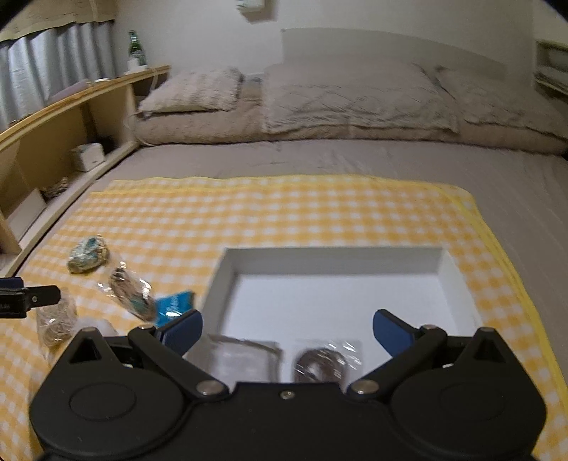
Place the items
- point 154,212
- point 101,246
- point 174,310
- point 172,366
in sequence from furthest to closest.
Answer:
point 154,212
point 101,246
point 174,310
point 172,366

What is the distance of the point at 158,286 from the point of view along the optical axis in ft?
1.246

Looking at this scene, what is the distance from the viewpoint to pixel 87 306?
13.04 inches

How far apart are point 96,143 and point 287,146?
694mm

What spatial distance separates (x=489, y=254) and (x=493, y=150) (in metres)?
0.676

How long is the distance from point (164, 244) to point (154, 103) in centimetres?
69.4

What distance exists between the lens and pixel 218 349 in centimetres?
27.0

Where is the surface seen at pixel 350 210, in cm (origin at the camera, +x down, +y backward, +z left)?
(-6.8, -49.7, -11.5)

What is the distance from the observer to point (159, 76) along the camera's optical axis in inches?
37.64

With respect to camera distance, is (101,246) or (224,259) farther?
(101,246)

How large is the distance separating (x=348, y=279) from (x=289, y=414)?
12.87 inches

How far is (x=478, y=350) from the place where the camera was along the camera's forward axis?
0.065 meters

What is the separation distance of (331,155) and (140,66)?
37.52 inches

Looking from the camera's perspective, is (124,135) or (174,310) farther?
(124,135)

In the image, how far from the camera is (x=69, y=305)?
30.7cm

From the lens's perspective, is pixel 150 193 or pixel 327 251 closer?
pixel 327 251

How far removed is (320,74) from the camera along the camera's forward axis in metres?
0.838

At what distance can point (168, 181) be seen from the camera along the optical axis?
2.087 ft

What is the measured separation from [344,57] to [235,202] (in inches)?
34.82

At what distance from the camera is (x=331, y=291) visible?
0.351 metres

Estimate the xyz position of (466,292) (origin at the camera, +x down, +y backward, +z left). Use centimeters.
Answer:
(5.8, -26.9, -21.7)

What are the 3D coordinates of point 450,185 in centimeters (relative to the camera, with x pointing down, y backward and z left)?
(-14.6, -54.2, -38.7)

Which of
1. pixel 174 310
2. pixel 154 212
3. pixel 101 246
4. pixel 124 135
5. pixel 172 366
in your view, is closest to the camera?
pixel 172 366
